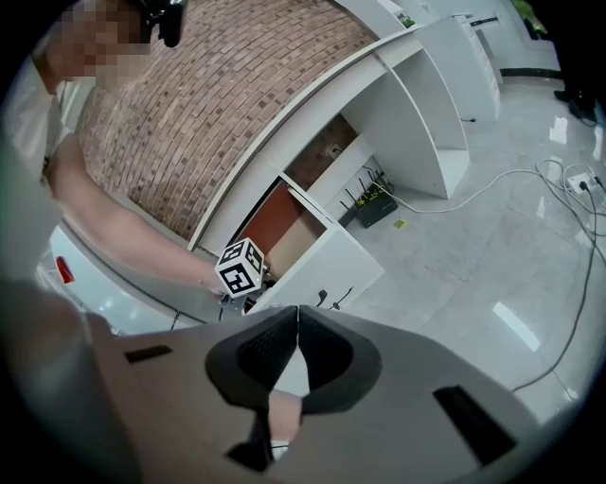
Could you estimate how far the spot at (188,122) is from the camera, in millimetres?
I'd estimate 584mm.

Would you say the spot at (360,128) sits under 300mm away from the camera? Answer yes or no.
No.

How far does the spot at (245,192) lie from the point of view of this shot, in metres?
About 0.356m from the camera.

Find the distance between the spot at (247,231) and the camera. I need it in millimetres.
434mm or so.

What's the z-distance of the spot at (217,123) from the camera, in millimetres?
Close to 639mm.

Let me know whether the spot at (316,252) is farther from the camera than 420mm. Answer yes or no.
No.

